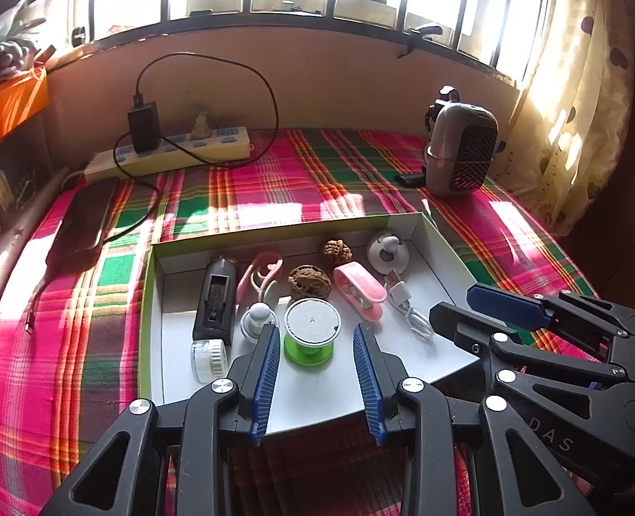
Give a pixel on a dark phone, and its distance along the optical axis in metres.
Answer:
(83, 223), 0.231 metres

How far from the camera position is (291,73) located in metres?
0.409

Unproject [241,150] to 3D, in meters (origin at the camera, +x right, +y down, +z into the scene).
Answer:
(-0.104, -0.149, 0.360)

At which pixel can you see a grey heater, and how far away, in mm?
[460,151], 300 mm

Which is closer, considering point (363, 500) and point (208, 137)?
point (363, 500)

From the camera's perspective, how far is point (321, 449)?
0.138 m

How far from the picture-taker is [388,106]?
494mm

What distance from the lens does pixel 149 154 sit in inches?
12.71

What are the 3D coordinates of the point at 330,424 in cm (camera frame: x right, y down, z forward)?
(0.8, 10.1, 14.9)

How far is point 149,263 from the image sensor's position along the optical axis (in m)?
0.175

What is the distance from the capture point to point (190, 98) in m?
0.388

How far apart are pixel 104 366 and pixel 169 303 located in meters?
0.075

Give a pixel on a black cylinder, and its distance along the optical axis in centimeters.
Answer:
[215,302], 17.8 centimeters

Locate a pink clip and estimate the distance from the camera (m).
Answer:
[358,290], 0.197 m

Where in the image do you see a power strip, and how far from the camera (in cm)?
(170, 153), 32.8 cm

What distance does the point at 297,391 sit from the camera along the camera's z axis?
0.163m

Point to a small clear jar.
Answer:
(209, 359)

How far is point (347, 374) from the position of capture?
0.175 meters

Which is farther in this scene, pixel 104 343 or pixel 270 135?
pixel 270 135

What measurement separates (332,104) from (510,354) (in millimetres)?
504

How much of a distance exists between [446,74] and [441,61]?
3.3 centimetres

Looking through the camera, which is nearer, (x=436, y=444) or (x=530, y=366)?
(x=436, y=444)

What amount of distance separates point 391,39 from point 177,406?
577 mm
